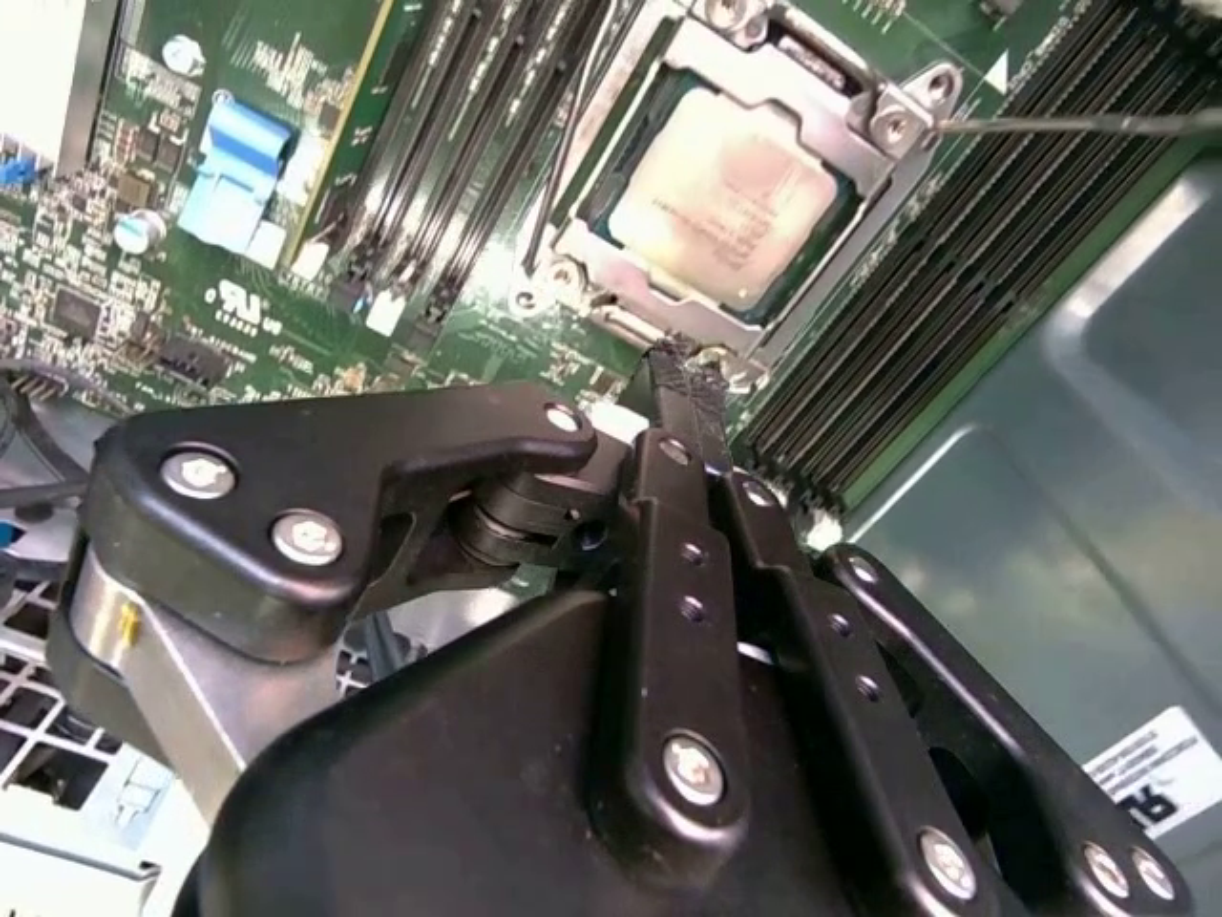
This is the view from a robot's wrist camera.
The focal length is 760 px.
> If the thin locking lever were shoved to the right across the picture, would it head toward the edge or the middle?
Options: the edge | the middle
the edge
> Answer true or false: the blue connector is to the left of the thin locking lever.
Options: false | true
true
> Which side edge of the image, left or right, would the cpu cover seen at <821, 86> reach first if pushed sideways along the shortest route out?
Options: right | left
right
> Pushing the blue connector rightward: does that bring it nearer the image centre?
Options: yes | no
yes
